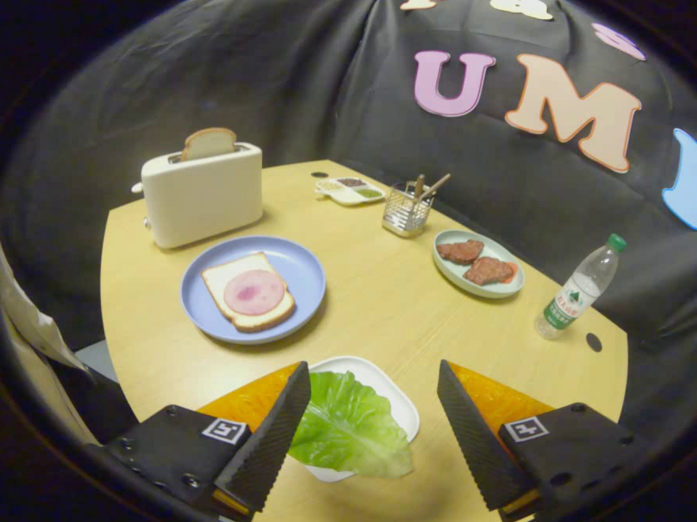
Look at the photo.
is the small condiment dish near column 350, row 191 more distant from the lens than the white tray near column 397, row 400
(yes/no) yes
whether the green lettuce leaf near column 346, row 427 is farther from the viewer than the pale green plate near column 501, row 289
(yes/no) no
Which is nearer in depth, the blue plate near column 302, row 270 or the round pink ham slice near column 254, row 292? The round pink ham slice is closest.
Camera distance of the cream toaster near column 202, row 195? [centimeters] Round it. Its depth is about 37 cm.
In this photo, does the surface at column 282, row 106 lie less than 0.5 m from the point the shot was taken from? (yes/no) no
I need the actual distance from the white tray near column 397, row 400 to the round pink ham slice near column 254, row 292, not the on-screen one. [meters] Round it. It's about 0.23 m.
